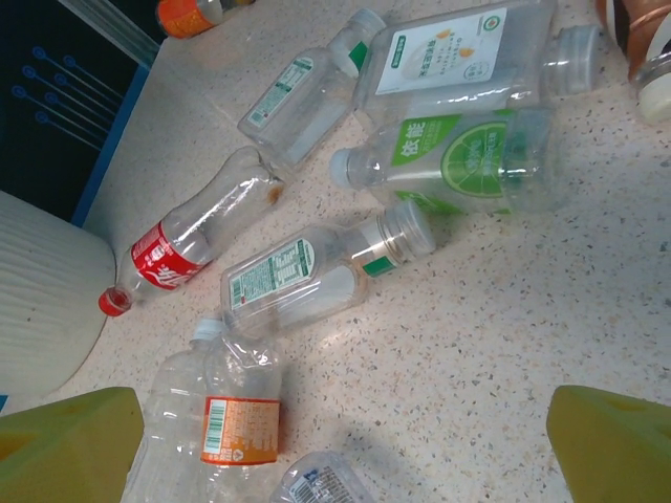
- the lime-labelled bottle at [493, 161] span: 15.9 cm.
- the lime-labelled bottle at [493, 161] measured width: 6.5 cm.
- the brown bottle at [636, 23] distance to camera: 23.8 cm.
